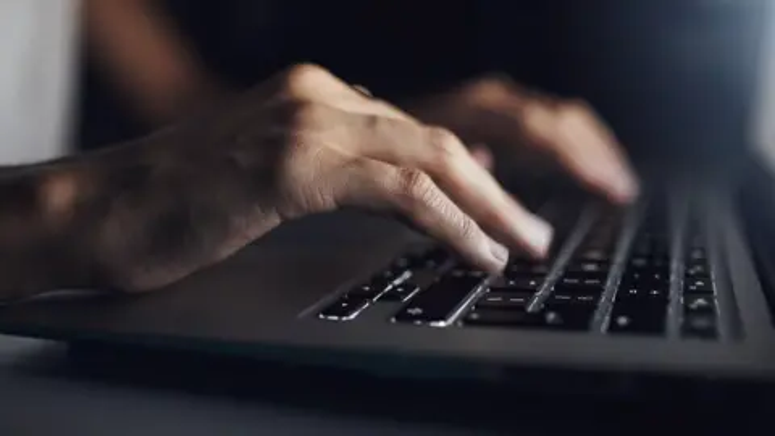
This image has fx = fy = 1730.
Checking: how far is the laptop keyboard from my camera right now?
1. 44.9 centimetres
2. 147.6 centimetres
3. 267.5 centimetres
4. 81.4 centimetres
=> 1
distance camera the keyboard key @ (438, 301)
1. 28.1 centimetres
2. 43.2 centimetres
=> 2
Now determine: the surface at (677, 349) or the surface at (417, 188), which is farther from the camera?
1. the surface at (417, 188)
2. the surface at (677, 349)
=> 1
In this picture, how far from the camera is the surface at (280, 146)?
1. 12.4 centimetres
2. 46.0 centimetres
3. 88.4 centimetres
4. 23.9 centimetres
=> 2
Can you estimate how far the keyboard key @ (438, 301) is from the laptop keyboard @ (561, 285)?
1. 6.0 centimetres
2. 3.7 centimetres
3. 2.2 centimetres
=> 2
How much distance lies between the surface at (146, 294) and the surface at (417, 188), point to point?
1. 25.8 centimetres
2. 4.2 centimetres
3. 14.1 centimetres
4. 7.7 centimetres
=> 4
